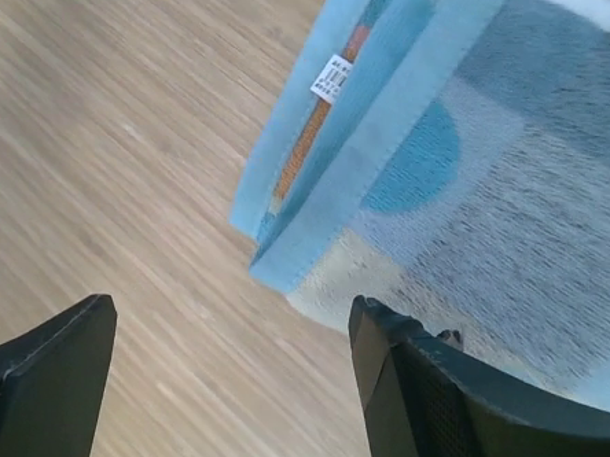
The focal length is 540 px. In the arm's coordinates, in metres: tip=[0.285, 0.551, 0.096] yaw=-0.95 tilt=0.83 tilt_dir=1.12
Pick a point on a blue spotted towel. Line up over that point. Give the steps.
Blue spotted towel: pixel (499, 194)
Where the gripper would land: (291, 277)
Offset right in the image: about 0.063 m
Offset up in the image: about 0.031 m
Image right, in the arm's axes = (cos(yaw), sin(yaw)) = (cos(-0.95), sin(-0.95)) = (0.582, -0.813)
Image up, in the arm's axes = (-sin(yaw), cos(yaw)) = (0.813, 0.582)
Move = offset right * image right + offset up * image up = 0.063 * (0.582, -0.813) + 0.031 * (0.813, 0.582) = (0.062, -0.033) m
New position = tip + move = (0.285, 0.551) + (0.062, -0.033) = (0.347, 0.518) m
Length of the move = sqrt(0.062^2 + (-0.033)^2) = 0.070 m
Already lined up (within 0.02 m)? 0.070 >= 0.02, so no
